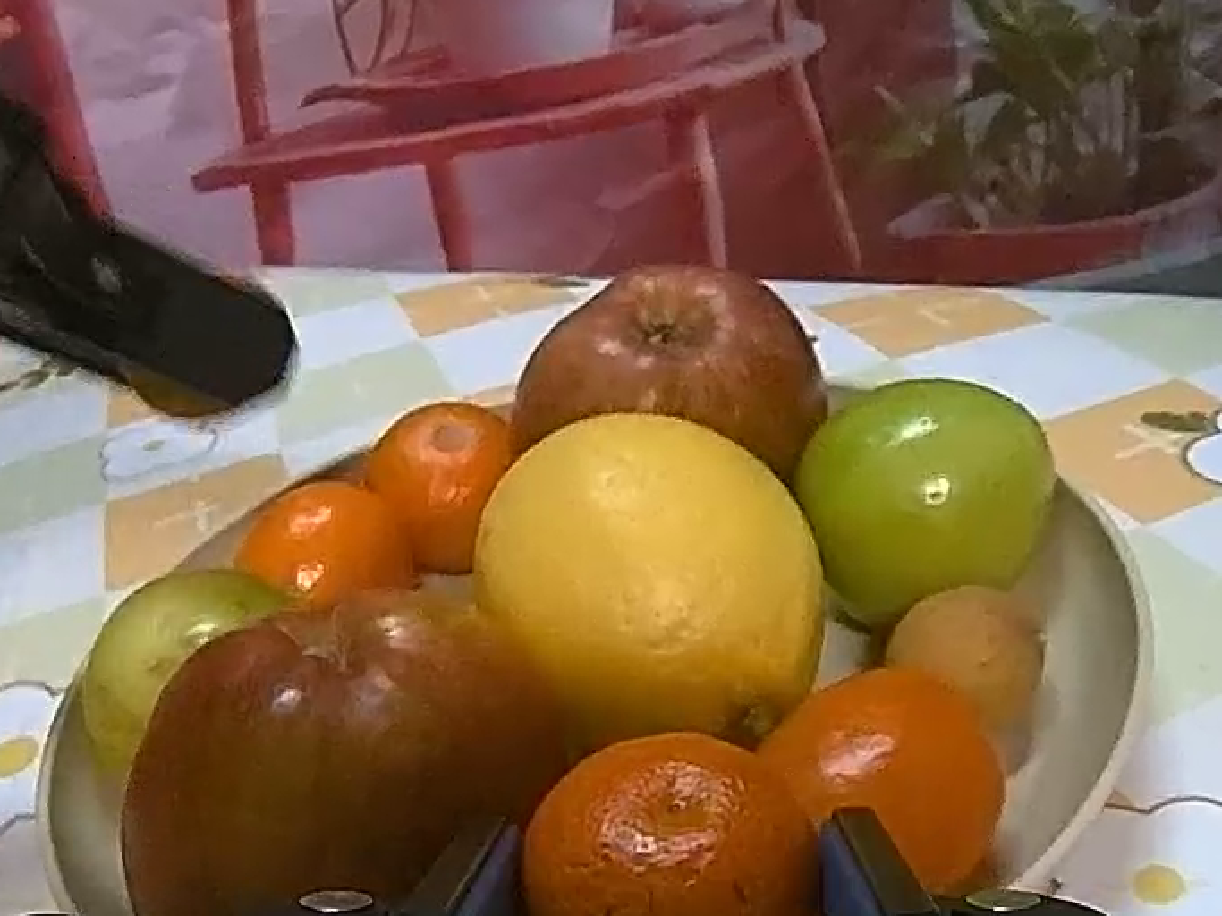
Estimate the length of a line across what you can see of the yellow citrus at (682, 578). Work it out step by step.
Real size ≈ 5.5 cm
Endpoints: (474, 590), (822, 571)
Apparent size = √((822 − 474)² + (590 − 571)²) = 349 px
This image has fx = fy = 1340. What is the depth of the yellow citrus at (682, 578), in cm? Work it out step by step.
Depth = focal length × real size / apparent size = 1340 × 5.5 / 349 = 21.1 cm
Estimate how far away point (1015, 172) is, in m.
1.038
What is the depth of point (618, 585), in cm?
19.6
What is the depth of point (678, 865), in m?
0.128
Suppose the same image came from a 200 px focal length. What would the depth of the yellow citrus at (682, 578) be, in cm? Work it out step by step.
Depth = focal length × real size / apparent size = 200 × 5.5 / 349 = 3.2 cm
